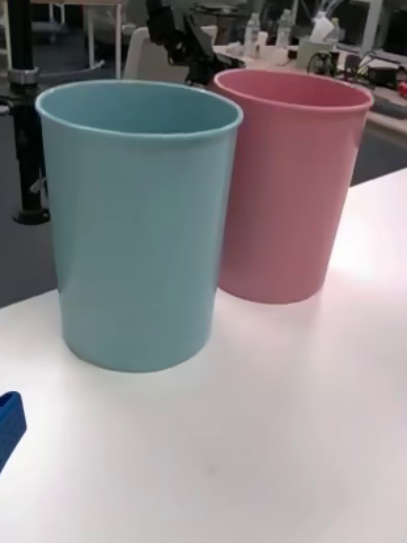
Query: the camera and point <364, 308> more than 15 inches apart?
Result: yes
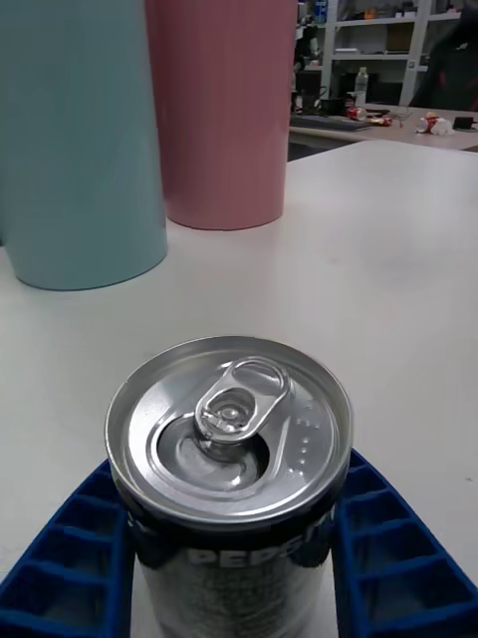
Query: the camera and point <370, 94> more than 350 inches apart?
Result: no
